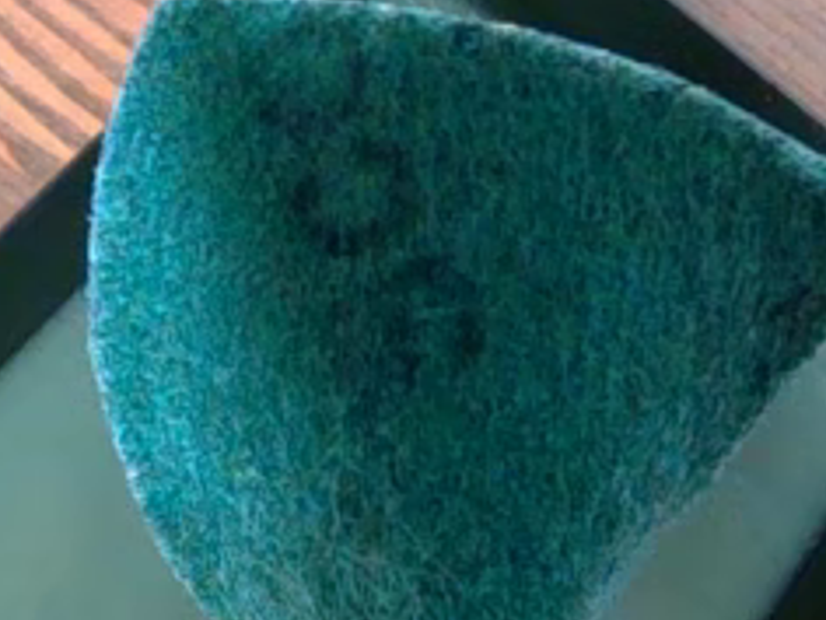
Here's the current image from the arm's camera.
Judging by the image, how wide do you think the dark green scrub sponge at x=470, y=264 is? Measure in inches. Just the number. 1.9
Say the depth of the dark green scrub sponge at x=470, y=264. Measure in inches. Just the number. 3.1
